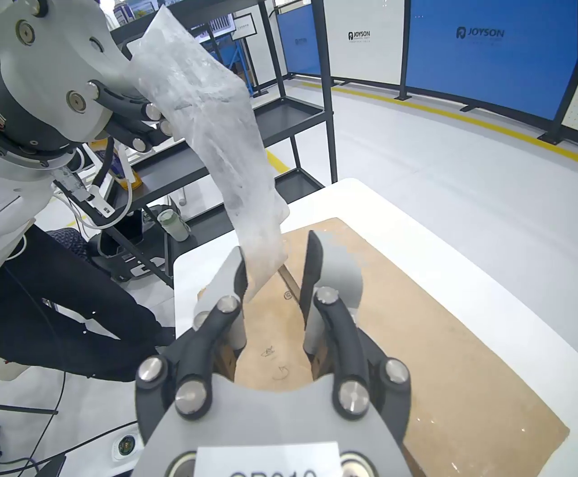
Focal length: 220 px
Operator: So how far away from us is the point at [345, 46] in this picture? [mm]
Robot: 2581 mm from the camera.
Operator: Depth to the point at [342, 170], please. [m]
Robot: 1.568 m or so.
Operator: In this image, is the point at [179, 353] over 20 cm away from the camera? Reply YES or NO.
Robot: NO.
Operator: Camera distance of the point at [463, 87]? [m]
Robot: About 1.830 m from the camera.
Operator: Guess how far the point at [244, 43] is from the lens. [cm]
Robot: Depth: 322.2 cm.
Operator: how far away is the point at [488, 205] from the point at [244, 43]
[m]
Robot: Around 3.962 m, point to point.
